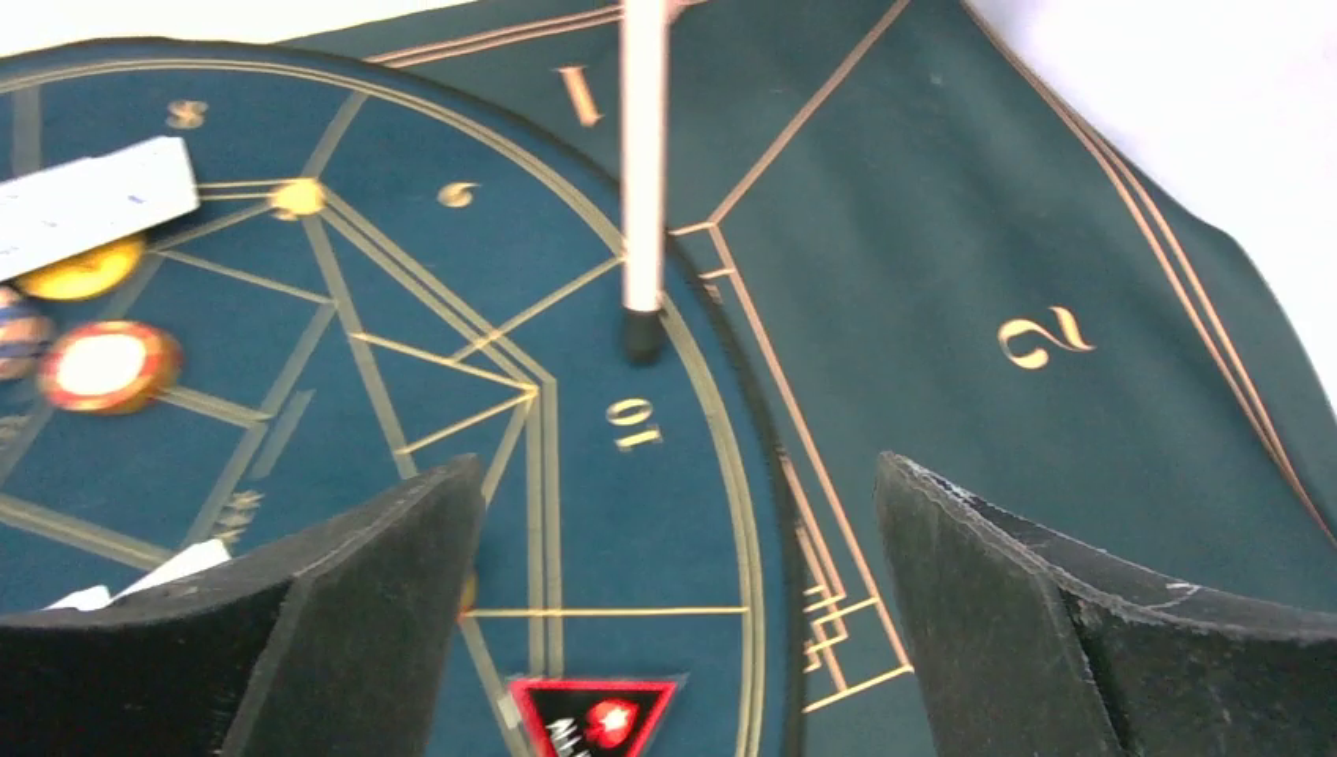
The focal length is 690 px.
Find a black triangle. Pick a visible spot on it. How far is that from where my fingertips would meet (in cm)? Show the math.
Where the fingertips would meet: pixel (672, 509), depth: about 14.8 cm
Black triangle: pixel (563, 702), depth: about 24.4 cm
Ahead = object depth - fingertip depth = 24.4 - 14.8 = 9.6 cm
Right of the fingertips: about -4.0 cm
Down from the fingertips: about 8.6 cm
Total distance = sqrt(ahead^2 + right^2 + down^2) = sqrt(9.6^2 + (-4.0)^2 + 8.6^2) = 13.5 cm
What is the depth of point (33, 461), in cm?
27.9
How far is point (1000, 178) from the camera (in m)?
0.36
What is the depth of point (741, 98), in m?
0.38
